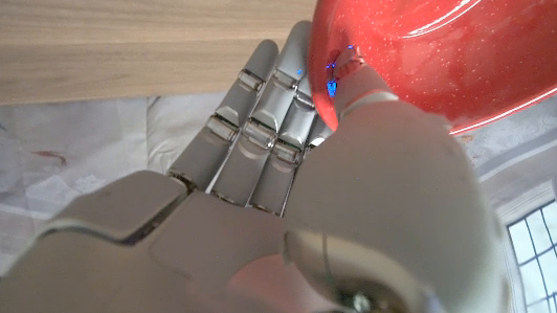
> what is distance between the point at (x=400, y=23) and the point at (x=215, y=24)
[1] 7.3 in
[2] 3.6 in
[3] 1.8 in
1
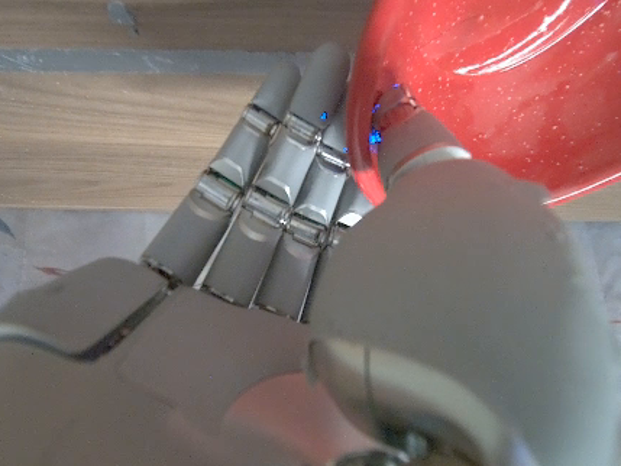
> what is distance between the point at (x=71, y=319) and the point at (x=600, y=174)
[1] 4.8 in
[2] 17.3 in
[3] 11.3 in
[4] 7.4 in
4
